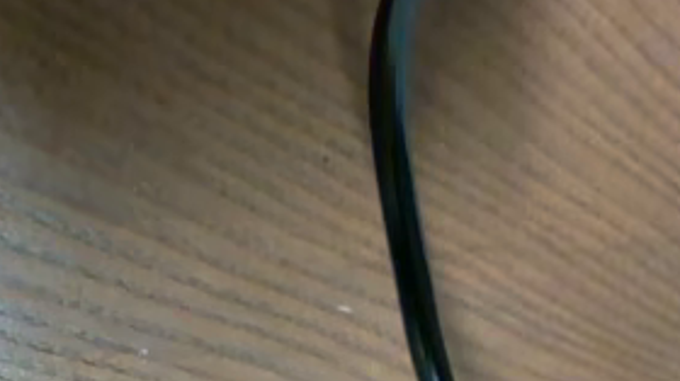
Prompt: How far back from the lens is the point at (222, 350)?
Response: about 12.9 cm

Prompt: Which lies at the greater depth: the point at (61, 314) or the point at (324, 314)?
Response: the point at (324, 314)

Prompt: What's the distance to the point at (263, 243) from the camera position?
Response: about 12.6 cm

